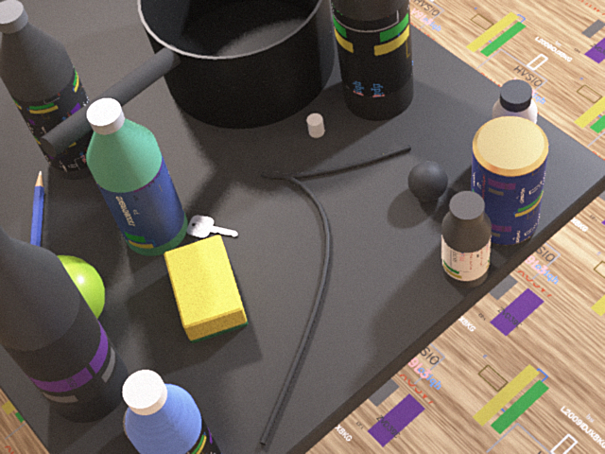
What's the camera-distance offset of the spot at column 252, row 95 beyond the can at column 509, row 176?
17.0 cm

Please tell me whether the key at column 205, row 228 or the bottle at column 164, row 418 is farther from the camera.
The key

i need the depth for the sponge at column 205, row 289
94.3 cm

What is the distance between the camera and the spot at column 95, row 11?
121.8 cm

Estimate how far from the lens the spot at column 94, row 91 is.
114.7 cm

